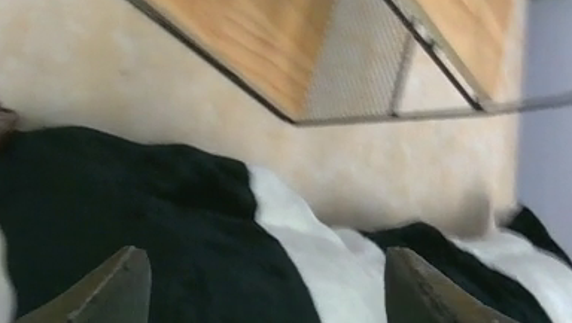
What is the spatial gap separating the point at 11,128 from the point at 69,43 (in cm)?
7.6

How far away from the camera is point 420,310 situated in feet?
0.363

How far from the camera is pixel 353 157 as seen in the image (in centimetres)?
58.8

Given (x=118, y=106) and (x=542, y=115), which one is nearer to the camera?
(x=118, y=106)

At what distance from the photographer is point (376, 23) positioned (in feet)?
1.611

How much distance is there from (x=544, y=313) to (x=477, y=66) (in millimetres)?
240

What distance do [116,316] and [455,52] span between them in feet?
0.979

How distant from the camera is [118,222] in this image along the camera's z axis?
29.1 cm

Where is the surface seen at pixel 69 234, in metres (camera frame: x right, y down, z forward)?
(-0.096, 0.032, 0.282)

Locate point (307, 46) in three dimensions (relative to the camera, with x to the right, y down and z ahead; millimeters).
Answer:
(17, -90, 509)

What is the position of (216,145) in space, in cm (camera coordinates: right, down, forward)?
(-4.9, -1.2, 45.7)

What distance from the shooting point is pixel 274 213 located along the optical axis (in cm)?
37.4

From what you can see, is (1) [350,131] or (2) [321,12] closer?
(2) [321,12]

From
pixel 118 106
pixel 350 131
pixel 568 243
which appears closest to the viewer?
pixel 118 106

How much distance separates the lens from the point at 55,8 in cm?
36.0

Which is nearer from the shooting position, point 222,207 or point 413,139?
point 222,207

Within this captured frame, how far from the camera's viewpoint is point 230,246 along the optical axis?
1.017ft

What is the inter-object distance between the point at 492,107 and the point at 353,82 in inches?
4.47

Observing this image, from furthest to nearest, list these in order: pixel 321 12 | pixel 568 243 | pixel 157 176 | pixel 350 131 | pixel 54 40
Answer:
1. pixel 568 243
2. pixel 350 131
3. pixel 321 12
4. pixel 54 40
5. pixel 157 176

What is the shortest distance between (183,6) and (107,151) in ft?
0.420

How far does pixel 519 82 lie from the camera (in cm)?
89.7

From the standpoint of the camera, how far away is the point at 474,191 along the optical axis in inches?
30.90

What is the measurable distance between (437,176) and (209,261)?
0.465 metres
